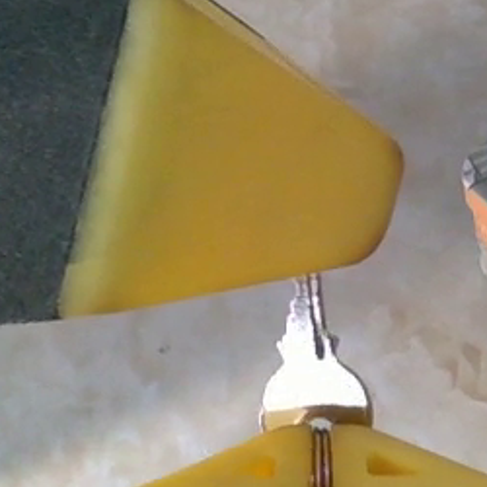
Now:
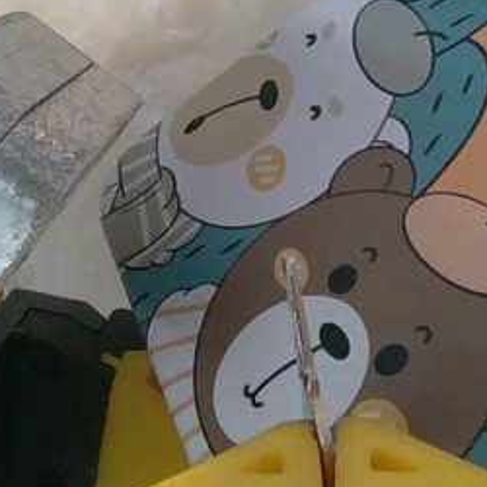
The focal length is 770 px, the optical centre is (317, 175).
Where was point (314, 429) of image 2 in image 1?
on the gripper
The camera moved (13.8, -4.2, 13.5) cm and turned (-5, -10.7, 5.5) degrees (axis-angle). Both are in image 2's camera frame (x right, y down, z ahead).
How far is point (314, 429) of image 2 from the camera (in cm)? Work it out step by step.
In image 1: it moves with the camera, so can't triangulate
Estimated depth ≈ 8.8 cm
